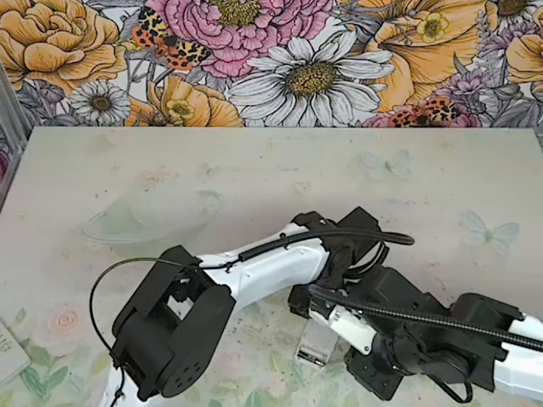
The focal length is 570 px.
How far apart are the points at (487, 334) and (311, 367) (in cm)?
44.3
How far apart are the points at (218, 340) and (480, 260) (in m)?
0.641
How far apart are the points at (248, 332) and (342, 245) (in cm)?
31.5
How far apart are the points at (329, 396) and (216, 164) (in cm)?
51.9
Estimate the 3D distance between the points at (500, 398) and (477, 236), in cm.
30.7
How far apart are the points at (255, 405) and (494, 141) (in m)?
0.776
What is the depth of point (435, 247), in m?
1.065
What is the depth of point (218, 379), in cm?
89.4
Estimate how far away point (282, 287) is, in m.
0.654
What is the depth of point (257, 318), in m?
0.961
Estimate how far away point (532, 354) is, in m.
0.507
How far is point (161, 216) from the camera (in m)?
1.116
